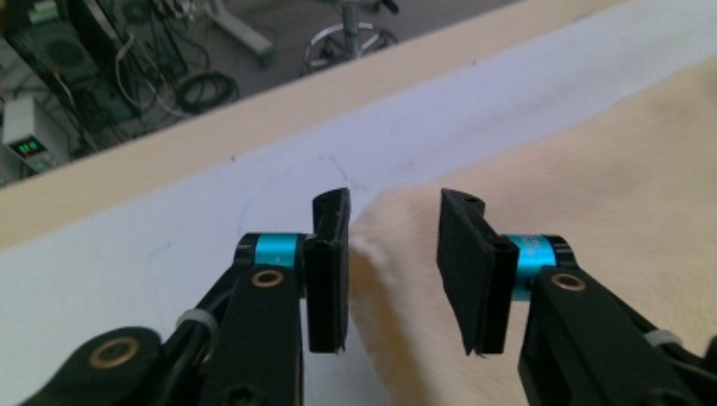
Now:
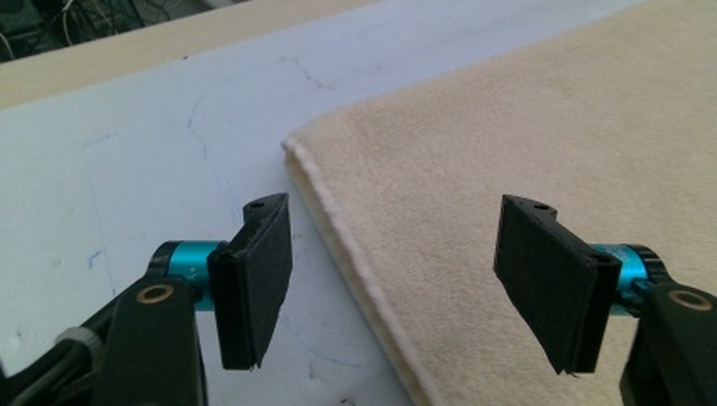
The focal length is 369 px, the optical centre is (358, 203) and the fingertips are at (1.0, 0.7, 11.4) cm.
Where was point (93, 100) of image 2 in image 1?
[154, 207]
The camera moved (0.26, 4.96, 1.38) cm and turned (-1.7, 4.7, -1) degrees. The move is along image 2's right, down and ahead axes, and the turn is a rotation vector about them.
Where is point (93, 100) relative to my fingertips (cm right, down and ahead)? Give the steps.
Same point in image 1: (154, 207)
Lens distortion: small
With the camera's turn undone = (154, 207) rotated by (1.7, -4.7, 1) degrees = (112, 192)
Shift in y = 192 - 100 = 92 px
Pixels from centre = 192 - 203 = -11 px
Depth = (focal length * move down - pixels from centre * move ahead) / shift = (369 * 4.96 - (-11) * 1.38) / 92 = (1830.24 - (-15.18)) / 92 = 1845.42 / 92 = 20.1 cm
Right of the camera: about -14.6 cm
Down from the camera: about -5.7 cm
Offset = (right, down, depth) - fingertips = (-14.6, -5.7, 20.1) - (1.0, 0.7, 11.4) = (-15.6, -6.4, 8.7) cm
Between the fingers? no
